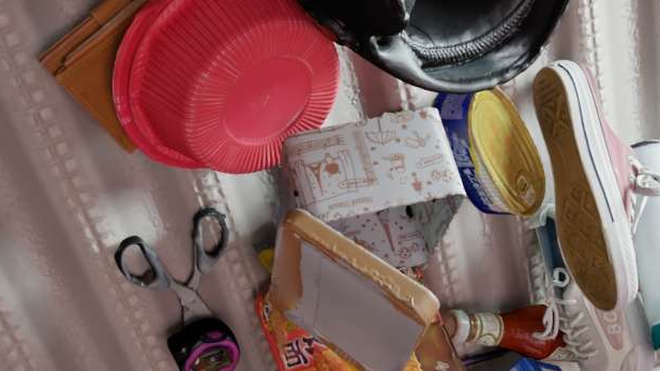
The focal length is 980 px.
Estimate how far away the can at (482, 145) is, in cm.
90.5
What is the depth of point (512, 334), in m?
1.02
